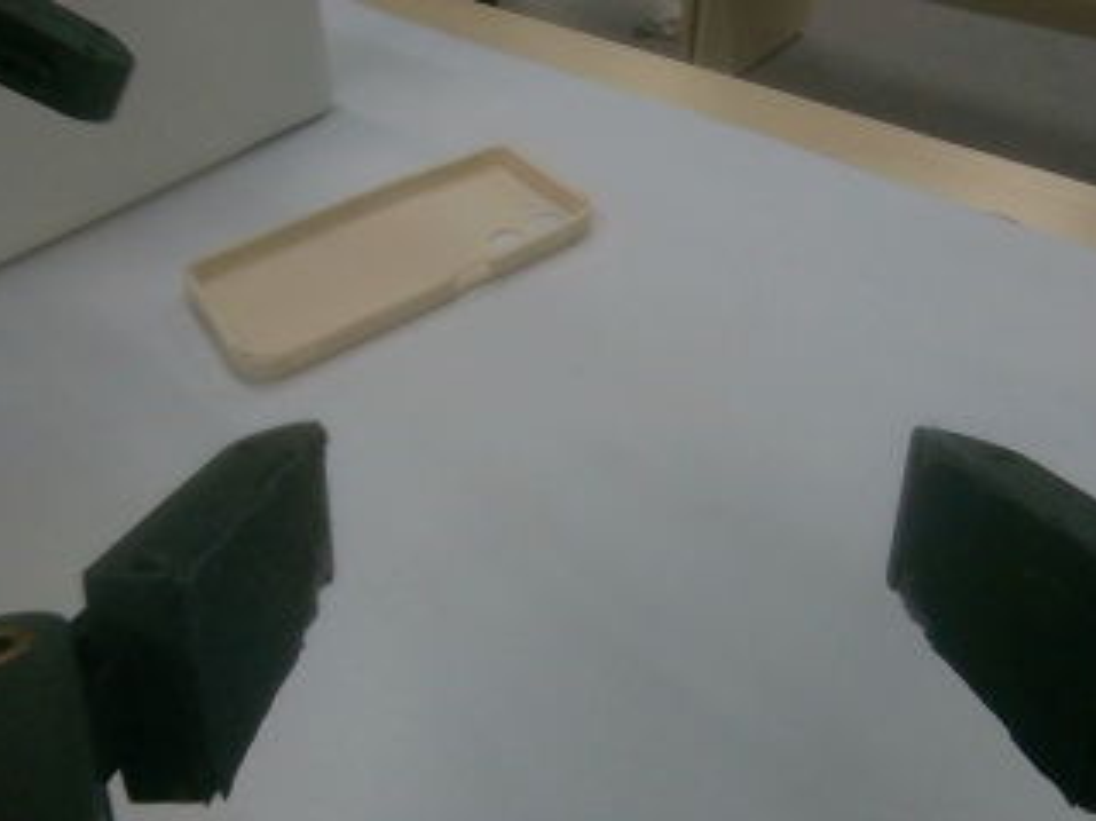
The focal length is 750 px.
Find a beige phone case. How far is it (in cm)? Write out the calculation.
Position in the image: (338, 276)
Opposite edges: (209, 331), (565, 185)
Span in pixels = sqrt((565 - 209)**2 + (331 - 185)**2) = 385 px
Real span ~ 17.2 cm
Distance from the camera = focal length * real span / span in pixels = 750 * 17.2 / 385 = 33.5 cm
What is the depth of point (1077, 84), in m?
1.90
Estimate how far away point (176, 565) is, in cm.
6.5
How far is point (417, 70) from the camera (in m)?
0.46
